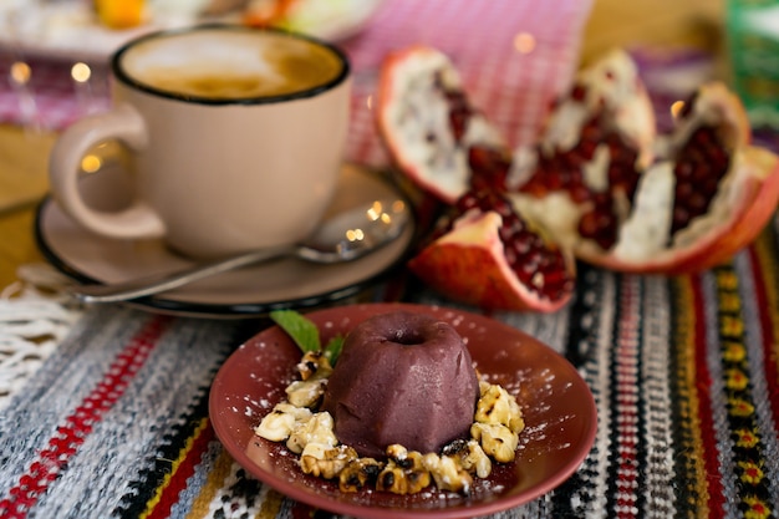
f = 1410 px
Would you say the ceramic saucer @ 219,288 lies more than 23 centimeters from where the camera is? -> Yep
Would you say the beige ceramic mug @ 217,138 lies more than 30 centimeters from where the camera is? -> Yep
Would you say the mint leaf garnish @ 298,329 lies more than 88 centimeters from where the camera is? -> Nope
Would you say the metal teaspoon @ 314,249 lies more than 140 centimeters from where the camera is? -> Nope
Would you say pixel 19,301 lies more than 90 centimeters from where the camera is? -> Nope
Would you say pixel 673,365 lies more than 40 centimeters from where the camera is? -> Yep
